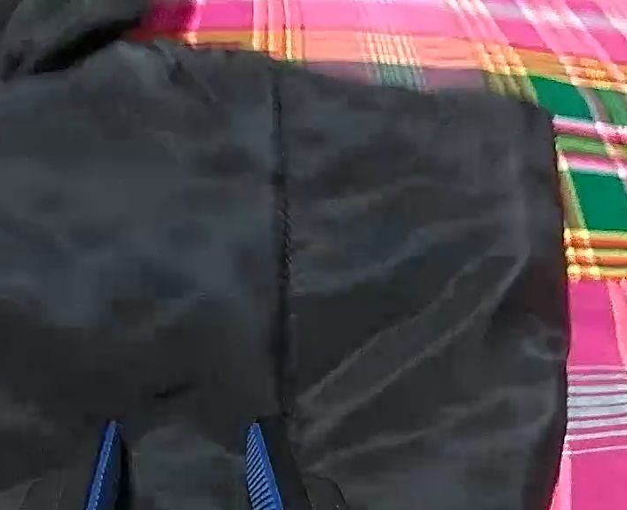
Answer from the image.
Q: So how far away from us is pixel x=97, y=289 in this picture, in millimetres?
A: About 133 mm.
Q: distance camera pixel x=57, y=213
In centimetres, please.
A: That's 14.6 cm.
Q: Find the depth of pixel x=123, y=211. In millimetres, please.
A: Estimated at 149 mm.
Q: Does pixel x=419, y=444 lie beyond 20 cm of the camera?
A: no
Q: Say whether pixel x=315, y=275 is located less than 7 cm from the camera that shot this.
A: no
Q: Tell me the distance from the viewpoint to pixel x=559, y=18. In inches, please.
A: 13.3 in, roughly.
